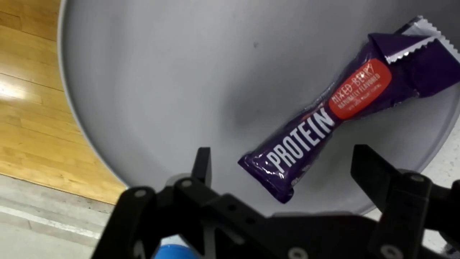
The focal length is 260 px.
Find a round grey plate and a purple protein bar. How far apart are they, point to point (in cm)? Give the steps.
Round grey plate: pixel (191, 73), depth ~ 18.6 cm
Purple protein bar: pixel (403, 67), depth ~ 14.1 cm
Offset across the image ~ 12.1 cm
Depth offset = 18.6 - 14.1 = 4.5 cm
Distance = sqrt(offset across the image**2 + depth offset**2) = sqrt(12.1**2 + 4.5**2) = 12.9 cm
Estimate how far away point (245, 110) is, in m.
0.196
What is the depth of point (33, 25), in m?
1.066
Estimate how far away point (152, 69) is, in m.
0.188
